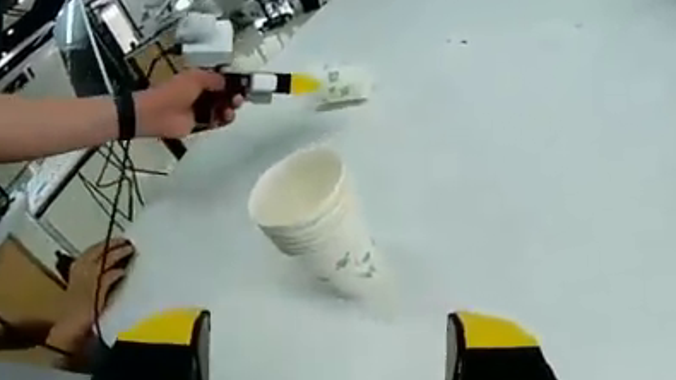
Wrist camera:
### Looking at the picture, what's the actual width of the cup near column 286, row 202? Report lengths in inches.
2.4

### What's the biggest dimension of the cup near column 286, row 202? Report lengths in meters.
0.111

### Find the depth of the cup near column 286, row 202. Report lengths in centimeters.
26.6

